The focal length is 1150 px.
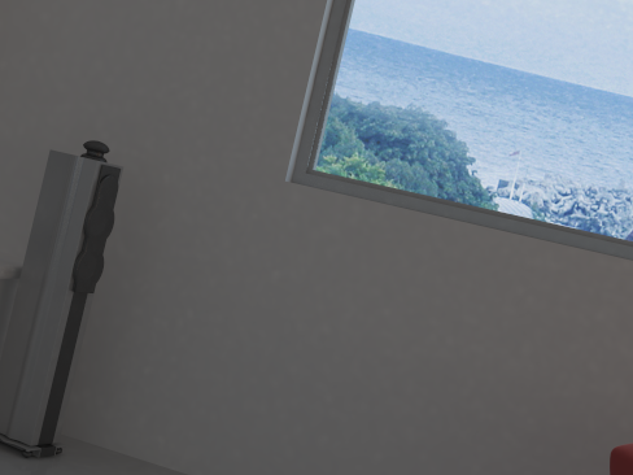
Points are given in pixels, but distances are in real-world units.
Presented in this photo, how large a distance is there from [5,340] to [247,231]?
101cm

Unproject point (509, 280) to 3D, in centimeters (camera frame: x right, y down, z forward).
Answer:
(70, 15, 431)

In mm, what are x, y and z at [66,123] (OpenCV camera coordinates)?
(-1028, -466, 4654)

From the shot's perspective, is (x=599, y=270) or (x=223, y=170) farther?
(x=223, y=170)

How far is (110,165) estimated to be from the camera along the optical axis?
4.20m

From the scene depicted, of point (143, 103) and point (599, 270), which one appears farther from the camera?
point (143, 103)

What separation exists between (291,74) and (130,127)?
0.69 metres

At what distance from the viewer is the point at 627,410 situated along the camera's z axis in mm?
4229

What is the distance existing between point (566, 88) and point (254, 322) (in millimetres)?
1471

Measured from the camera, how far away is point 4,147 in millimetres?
4703

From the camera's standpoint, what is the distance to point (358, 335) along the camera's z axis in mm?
4412

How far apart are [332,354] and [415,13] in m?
1.36

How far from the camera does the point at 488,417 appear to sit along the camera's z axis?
431 centimetres

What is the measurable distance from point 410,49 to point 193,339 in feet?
4.65

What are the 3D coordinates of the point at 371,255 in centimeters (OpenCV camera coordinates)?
(20, 6, 440)

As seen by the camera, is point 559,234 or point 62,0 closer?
point 559,234

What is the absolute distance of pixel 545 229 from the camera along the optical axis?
4389mm

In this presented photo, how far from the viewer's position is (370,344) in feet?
14.4

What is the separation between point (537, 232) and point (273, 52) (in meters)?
1.21

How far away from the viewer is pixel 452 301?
171 inches

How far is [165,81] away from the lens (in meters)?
4.58
